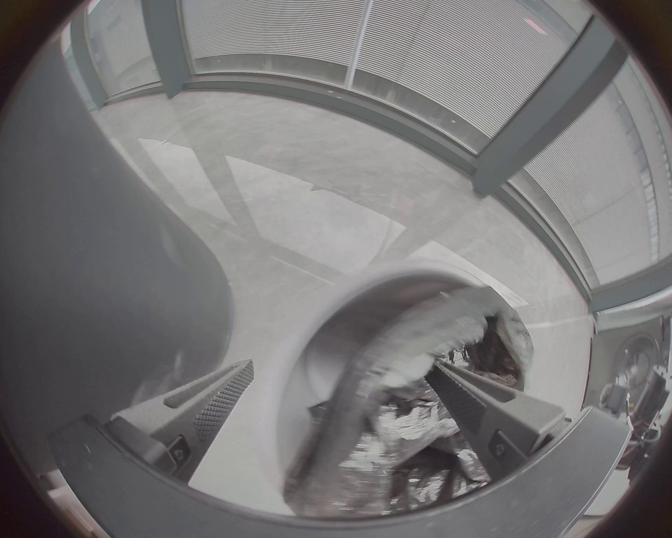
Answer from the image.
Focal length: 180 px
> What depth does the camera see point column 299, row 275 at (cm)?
34.9 centimetres
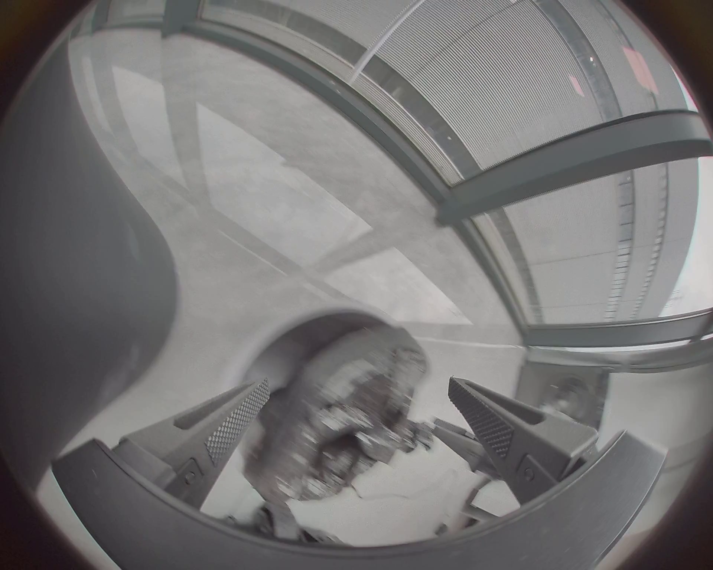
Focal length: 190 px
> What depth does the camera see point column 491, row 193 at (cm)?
50.9 centimetres
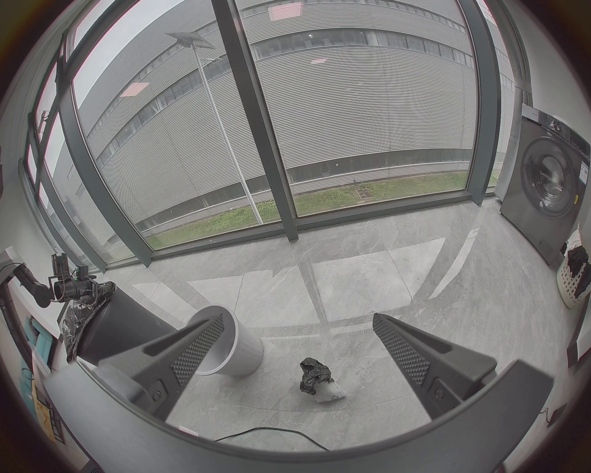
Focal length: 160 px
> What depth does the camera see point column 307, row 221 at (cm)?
102.1 centimetres
